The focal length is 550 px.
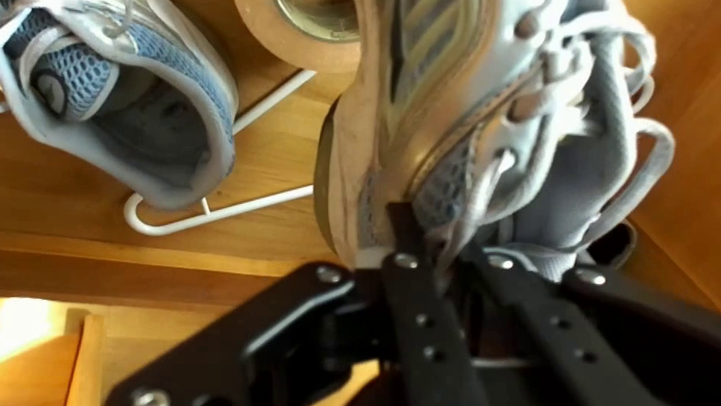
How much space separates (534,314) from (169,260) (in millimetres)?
361

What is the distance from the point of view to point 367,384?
0.094 m

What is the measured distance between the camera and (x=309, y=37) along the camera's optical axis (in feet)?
0.960

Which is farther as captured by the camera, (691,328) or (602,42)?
(602,42)

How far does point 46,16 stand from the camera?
0.668 feet

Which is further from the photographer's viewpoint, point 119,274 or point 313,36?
point 119,274

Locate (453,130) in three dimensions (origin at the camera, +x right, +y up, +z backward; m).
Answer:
(0.023, 0.018, -0.138)

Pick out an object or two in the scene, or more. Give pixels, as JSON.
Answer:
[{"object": "white hanger", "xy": [256, 203]}]

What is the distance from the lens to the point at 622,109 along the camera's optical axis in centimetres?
13.2

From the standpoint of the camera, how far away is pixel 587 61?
125 millimetres

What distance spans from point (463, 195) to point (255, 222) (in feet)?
1.022

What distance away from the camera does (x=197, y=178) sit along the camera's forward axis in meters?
0.272

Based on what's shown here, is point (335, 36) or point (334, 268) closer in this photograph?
point (334, 268)

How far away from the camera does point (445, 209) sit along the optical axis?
144 millimetres

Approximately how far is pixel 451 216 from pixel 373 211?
0.116 feet

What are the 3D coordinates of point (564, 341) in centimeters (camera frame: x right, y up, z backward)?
(3.4, -2.3, -9.6)

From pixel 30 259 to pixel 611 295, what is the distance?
1.241ft

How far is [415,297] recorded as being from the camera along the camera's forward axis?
4.27 inches
